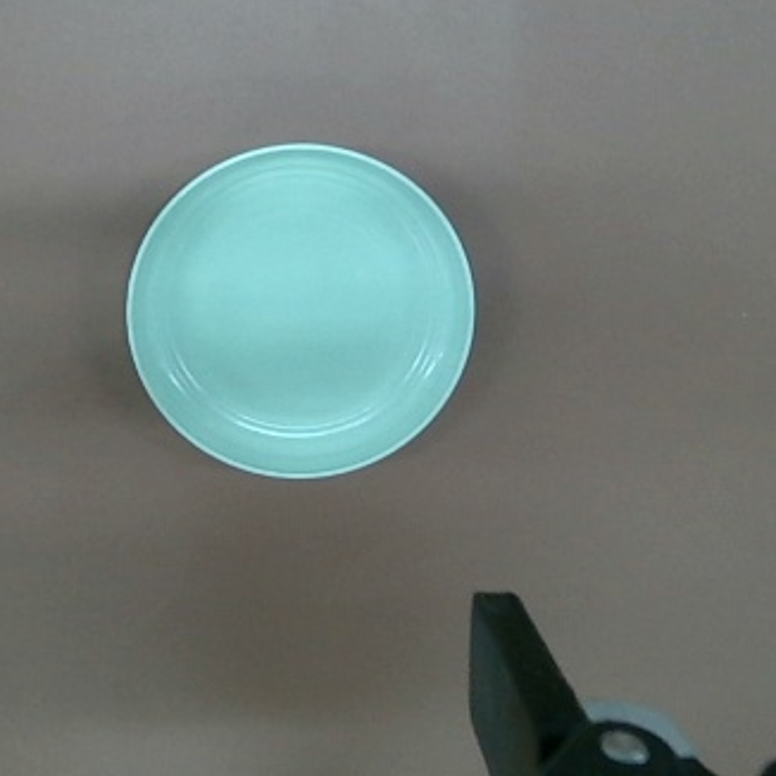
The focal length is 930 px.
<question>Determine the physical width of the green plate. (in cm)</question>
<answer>19.7</answer>
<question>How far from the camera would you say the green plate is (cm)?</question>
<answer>54.3</answer>
